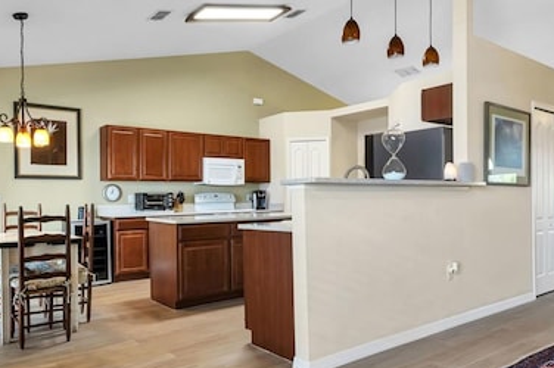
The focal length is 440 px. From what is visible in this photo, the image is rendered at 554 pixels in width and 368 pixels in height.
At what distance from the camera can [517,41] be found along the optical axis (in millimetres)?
6294

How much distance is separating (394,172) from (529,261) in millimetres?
2395

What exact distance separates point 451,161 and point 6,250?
4.26 meters

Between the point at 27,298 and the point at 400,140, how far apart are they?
3086 mm

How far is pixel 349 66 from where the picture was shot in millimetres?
7483

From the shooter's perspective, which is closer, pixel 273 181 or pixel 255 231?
pixel 255 231

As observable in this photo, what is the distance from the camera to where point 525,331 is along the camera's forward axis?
3.68 metres

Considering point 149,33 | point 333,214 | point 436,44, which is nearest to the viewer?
point 333,214

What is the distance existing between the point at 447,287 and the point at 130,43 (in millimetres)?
4479

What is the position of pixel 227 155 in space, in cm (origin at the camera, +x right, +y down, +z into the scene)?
(-82, -45, 703)

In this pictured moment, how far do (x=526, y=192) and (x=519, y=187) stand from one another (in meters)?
0.17

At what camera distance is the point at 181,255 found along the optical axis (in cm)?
414

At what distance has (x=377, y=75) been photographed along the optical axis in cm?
760

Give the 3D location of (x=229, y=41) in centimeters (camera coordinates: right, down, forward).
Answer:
(-74, -210, 656)

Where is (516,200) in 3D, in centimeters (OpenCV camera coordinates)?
(236, 18, 466)

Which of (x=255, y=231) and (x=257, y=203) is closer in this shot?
(x=255, y=231)

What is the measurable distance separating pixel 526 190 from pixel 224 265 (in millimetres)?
3226

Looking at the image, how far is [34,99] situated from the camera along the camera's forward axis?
531cm

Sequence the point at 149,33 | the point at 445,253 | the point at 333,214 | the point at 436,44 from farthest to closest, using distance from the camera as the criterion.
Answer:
the point at 436,44
the point at 149,33
the point at 445,253
the point at 333,214

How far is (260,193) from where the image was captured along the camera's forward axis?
7560mm

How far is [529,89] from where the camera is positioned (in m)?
5.01

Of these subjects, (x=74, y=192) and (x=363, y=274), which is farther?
(x=74, y=192)

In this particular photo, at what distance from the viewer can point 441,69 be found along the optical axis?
7045mm
